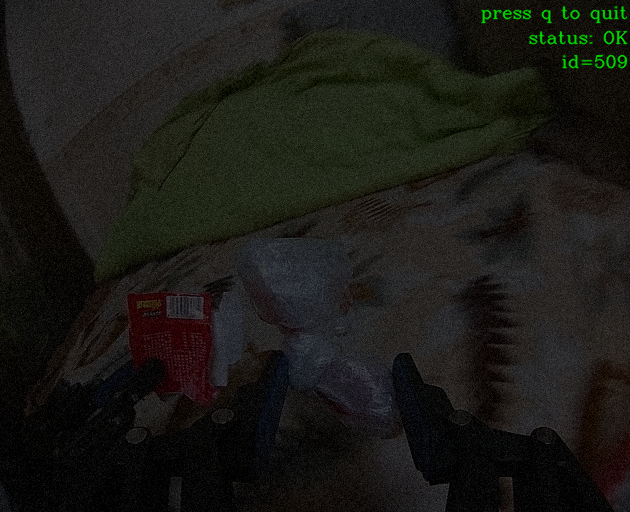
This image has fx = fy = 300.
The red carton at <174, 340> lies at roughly eight inches from the camera.
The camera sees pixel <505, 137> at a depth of twenty-one inches.
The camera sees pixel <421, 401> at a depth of three inches.
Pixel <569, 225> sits eleven inches from the camera.
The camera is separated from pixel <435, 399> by three inches.
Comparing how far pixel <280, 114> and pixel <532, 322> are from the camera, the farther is pixel <280, 114>.
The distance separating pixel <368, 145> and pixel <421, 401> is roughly twenty-five inches.
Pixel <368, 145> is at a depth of twenty-five inches.
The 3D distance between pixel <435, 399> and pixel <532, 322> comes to eight inches.
